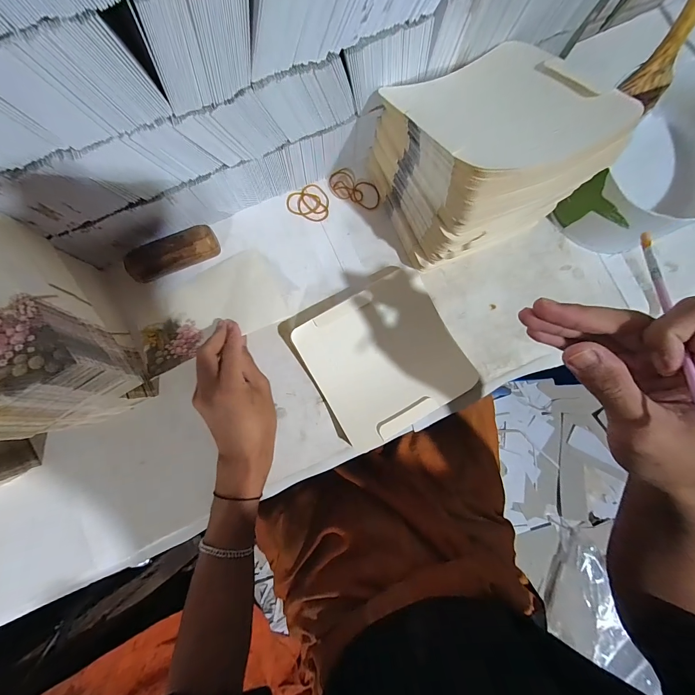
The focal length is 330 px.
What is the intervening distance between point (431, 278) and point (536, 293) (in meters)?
0.14

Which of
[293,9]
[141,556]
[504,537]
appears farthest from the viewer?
[504,537]

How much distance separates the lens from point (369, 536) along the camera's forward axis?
1.358ft

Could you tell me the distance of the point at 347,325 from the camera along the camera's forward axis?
379 millimetres

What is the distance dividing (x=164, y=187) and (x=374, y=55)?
0.23 metres

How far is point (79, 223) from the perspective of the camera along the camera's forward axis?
1.030 feet

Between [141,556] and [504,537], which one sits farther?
[504,537]

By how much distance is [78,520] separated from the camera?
14.21 inches

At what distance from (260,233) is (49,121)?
0.21 m

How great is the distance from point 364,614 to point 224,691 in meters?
0.15

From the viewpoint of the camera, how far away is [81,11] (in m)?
0.18

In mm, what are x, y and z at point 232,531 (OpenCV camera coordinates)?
(-116, 185, 328)

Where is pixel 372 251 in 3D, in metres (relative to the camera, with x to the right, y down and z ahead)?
(0.032, -0.121, 0.409)

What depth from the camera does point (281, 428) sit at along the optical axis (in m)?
0.39

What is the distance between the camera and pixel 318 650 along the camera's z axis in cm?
37.5

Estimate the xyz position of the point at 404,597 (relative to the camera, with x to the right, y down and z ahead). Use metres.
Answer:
(0.065, 0.284, 0.370)

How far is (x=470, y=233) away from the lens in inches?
12.63

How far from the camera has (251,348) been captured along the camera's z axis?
0.39m

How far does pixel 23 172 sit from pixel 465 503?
0.59 metres

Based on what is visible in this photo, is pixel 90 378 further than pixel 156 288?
No

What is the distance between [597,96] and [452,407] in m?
0.33

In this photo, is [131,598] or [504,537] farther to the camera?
[131,598]

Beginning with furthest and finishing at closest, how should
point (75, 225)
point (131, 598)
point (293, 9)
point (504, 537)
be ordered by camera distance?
point (131, 598)
point (504, 537)
point (75, 225)
point (293, 9)
